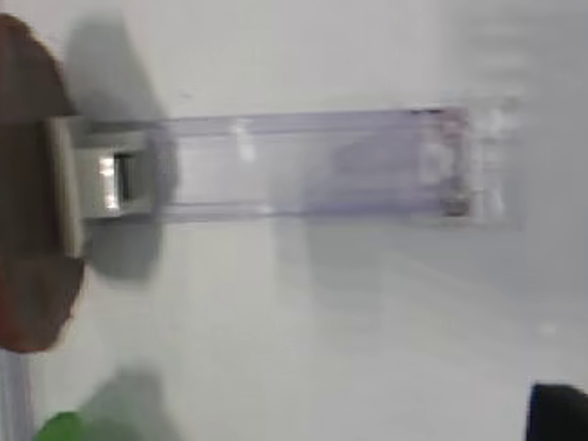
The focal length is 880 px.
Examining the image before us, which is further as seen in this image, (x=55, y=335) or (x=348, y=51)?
(x=348, y=51)

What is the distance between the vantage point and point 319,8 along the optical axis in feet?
0.92

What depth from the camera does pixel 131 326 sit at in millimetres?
296

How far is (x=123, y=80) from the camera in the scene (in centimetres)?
28.5

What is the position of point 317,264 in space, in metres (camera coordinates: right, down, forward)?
(0.008, 0.015, 0.290)

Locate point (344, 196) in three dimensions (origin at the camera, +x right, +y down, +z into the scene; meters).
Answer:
(0.016, -0.008, 0.287)

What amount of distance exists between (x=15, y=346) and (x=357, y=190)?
0.12 m

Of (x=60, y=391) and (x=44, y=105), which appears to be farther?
(x=60, y=391)

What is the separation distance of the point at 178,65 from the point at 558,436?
0.666 ft

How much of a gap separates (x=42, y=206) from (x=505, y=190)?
0.472 feet

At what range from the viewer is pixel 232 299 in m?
0.29

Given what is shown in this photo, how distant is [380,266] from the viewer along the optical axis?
0.951ft

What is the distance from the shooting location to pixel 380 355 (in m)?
0.29

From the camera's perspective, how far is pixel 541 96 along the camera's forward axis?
282 millimetres

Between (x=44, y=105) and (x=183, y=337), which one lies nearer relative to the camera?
(x=44, y=105)

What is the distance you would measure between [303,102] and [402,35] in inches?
1.44

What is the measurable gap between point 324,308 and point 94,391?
0.09 m

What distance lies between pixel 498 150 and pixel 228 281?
9.6cm

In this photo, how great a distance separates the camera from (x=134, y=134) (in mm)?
282

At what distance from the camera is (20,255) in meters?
0.22

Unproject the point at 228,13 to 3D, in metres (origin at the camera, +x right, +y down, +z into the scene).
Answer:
(-0.021, -0.065, 0.281)
